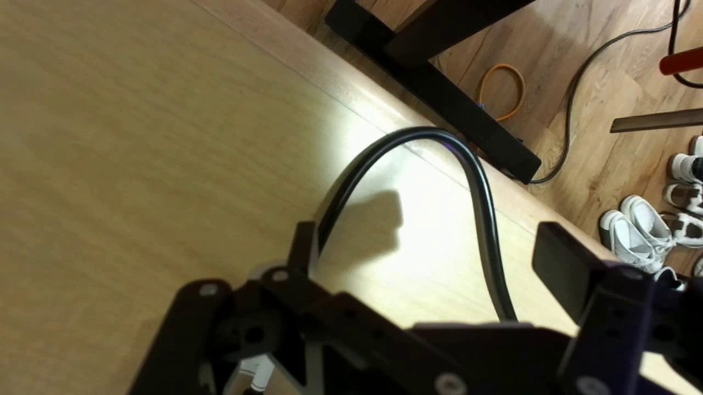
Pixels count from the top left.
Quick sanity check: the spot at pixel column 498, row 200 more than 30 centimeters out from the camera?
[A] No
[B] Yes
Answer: A
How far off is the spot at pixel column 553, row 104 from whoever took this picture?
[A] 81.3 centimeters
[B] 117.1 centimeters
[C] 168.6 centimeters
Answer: B
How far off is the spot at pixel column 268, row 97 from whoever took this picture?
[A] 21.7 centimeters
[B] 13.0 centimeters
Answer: A
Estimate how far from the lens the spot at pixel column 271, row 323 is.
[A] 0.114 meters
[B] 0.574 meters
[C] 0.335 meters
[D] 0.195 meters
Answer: A
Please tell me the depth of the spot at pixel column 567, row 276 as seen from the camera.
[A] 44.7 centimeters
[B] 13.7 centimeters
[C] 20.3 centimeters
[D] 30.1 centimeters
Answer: B
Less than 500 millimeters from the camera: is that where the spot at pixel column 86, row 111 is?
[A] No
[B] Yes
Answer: B
